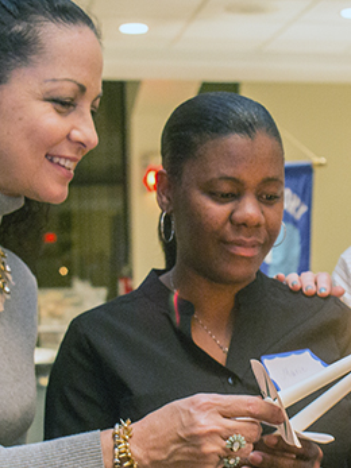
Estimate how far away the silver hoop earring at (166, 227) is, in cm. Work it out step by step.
Edge pixels: (166, 212), (166, 243)
Real span: about 6.2 cm
Apparent span = 243 - 212 = 31 px
Focal length: about 840 px
Distance = focal length * real span / apparent span = 840 * 6.2 / 31 = 168.0 cm
